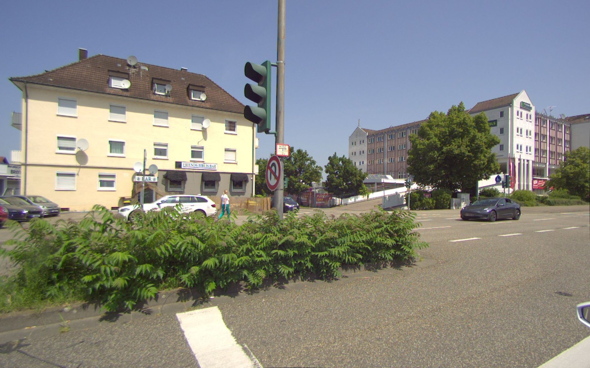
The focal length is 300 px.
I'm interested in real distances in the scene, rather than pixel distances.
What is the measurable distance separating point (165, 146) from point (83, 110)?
659 cm

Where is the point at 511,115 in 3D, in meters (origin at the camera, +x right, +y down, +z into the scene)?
(37.81, -11.96, 53.42)

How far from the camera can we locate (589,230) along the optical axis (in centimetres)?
1172

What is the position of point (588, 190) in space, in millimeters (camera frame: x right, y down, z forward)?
(47414, 677, 49218)

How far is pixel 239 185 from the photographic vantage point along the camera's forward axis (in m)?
31.1

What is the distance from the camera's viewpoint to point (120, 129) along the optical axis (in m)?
25.7

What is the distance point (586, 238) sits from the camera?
9.61 meters

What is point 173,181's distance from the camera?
2797 centimetres

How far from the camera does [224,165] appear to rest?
3005 centimetres

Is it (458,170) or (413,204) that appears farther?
(458,170)

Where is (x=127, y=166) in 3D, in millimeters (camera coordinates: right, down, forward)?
(-14609, -1595, 25970)

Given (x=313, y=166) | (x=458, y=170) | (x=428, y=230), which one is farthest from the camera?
(x=313, y=166)

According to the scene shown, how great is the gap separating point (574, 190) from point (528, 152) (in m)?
11.0

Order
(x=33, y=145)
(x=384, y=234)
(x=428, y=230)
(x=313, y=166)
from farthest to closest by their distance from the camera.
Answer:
(x=313, y=166) > (x=33, y=145) > (x=428, y=230) > (x=384, y=234)

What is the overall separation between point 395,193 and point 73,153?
1343 inches

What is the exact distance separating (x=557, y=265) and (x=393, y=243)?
329 centimetres

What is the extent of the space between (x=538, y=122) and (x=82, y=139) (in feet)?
245

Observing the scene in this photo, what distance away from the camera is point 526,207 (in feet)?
100

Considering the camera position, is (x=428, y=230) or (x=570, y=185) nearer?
(x=428, y=230)

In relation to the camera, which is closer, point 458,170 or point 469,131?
point 469,131

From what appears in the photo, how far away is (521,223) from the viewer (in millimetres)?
14947

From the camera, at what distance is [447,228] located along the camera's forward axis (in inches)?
509

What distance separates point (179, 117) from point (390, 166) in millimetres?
59639
